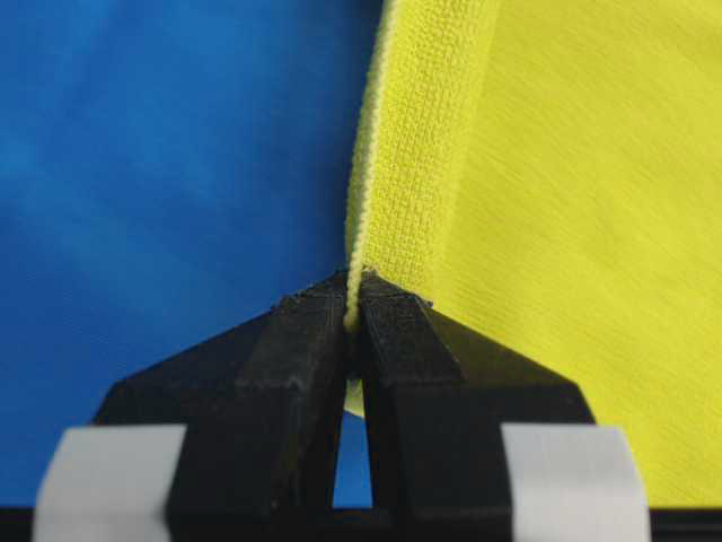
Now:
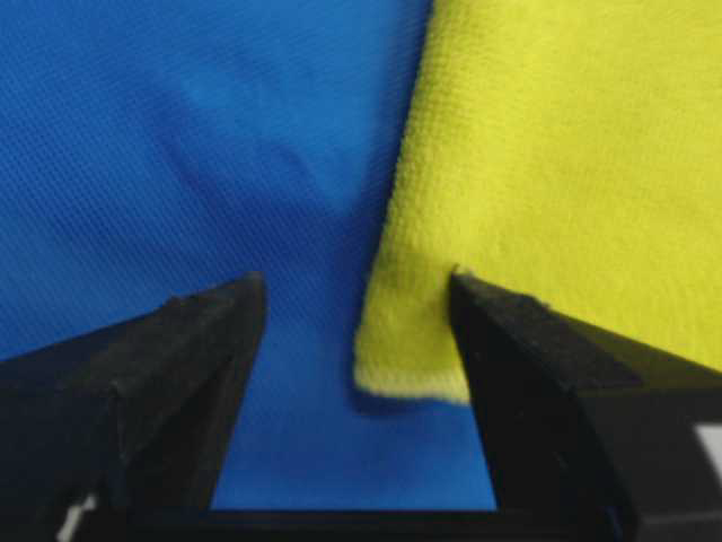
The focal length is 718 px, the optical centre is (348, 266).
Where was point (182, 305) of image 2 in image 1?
on the gripper
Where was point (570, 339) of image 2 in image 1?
on the gripper
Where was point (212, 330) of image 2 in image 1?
on the gripper
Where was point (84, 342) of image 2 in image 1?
on the gripper
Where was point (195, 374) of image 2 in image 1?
on the gripper
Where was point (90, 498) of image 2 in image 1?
on the gripper
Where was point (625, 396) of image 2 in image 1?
on the gripper
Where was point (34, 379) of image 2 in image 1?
on the gripper
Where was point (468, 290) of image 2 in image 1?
on the gripper
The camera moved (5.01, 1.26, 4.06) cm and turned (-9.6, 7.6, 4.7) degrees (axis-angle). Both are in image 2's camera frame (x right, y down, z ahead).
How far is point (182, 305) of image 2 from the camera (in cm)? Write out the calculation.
Match in image 1: it moves with the camera, so can't triangulate
Depth ≈ 13.3 cm
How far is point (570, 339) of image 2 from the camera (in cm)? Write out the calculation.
Match in image 1: it moves with the camera, so can't triangulate
Depth ≈ 11.3 cm
